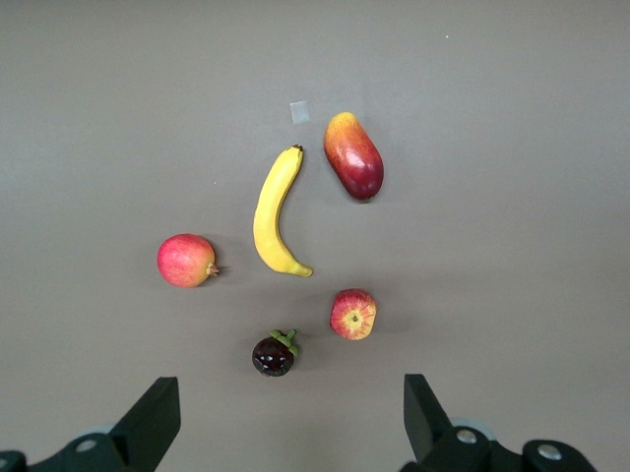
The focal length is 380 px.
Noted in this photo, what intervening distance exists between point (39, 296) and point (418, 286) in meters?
0.60

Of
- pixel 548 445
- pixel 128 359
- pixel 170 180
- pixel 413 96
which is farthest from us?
pixel 128 359

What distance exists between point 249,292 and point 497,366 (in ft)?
1.31

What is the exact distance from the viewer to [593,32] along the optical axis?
51.4cm

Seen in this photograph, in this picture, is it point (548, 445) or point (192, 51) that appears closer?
point (548, 445)

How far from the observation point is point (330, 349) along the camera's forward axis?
594 mm

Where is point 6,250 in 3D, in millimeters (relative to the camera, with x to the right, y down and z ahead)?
(-494, 16, 600)

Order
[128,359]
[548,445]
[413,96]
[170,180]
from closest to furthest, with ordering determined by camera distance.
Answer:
[548,445]
[413,96]
[170,180]
[128,359]

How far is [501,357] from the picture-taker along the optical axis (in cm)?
58.0

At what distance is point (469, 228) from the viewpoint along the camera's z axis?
556 mm

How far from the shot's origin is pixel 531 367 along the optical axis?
22.84 inches

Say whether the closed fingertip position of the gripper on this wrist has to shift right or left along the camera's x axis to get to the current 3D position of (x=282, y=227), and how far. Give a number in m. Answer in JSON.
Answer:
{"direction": "left", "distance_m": 0.044}

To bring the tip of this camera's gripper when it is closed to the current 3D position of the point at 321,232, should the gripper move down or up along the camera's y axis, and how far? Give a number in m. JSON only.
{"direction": "up", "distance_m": 0.074}

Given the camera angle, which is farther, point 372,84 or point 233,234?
point 233,234

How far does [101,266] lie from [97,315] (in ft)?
0.26

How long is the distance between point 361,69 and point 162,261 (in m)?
0.39

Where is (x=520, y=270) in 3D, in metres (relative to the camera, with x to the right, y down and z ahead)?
(0.298, 0.045, 0.560)

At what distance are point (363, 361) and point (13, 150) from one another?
0.63 m

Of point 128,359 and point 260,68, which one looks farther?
point 128,359

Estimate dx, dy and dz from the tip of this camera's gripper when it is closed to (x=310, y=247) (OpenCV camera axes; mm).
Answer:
(-1, -52, 409)

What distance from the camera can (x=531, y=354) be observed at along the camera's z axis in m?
0.58

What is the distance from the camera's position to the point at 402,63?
0.53 m

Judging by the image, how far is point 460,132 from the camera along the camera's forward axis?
539mm

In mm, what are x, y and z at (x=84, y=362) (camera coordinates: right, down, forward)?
(-384, 201, 621)

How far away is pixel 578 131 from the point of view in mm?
530

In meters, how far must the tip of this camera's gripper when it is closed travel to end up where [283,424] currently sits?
0.51

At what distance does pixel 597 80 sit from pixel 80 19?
2.407 feet
